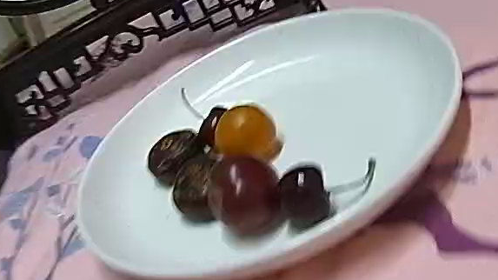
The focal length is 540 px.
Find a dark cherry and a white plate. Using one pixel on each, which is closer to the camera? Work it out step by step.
Dark cherry: at (244, 200), depth ≈ 26.7 cm
White plate: at (355, 86), depth ≈ 36.3 cm
Depths: 26.7 < 36.3
Answer: dark cherry
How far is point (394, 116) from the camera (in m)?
0.317
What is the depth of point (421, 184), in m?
0.273
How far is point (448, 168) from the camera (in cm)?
27.4
